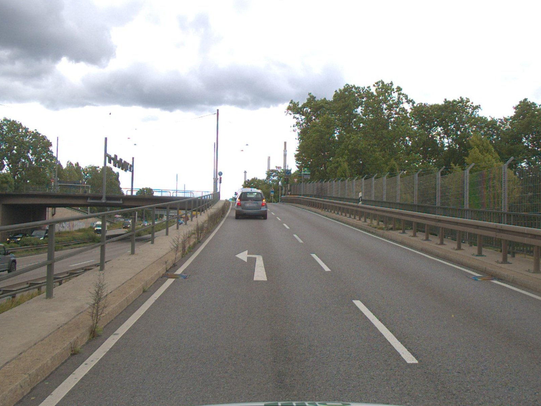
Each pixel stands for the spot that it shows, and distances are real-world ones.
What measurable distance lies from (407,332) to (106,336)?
3.42 m

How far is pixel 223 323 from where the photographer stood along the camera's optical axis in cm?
676

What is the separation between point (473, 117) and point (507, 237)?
237 feet

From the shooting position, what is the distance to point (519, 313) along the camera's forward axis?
24.5 feet

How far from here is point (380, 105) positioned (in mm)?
69255

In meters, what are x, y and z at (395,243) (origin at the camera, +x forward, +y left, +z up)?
(17.56, -4.03, -1.24)

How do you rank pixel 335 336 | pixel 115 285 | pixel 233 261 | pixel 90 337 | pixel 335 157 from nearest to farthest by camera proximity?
pixel 90 337, pixel 335 336, pixel 115 285, pixel 233 261, pixel 335 157

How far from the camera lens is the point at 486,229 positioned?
41.8 ft

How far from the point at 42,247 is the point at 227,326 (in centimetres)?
5012

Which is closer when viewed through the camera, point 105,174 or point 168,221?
point 168,221

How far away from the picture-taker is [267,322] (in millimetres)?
6747

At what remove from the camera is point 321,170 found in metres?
60.6

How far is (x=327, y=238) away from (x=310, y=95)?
1985 inches

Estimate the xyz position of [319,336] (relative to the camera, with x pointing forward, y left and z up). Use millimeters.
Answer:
(6189, -550, -1439)

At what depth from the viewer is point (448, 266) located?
12422 millimetres

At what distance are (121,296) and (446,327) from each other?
14.4 feet

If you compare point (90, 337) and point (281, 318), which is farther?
point (281, 318)

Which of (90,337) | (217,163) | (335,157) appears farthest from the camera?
(217,163)

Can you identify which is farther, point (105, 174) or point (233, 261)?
point (105, 174)

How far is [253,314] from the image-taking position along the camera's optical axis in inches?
285

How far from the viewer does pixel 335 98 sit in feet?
211

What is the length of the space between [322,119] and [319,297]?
52174 millimetres

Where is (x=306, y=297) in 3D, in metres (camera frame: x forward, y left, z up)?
(8.54, -0.57, -1.41)
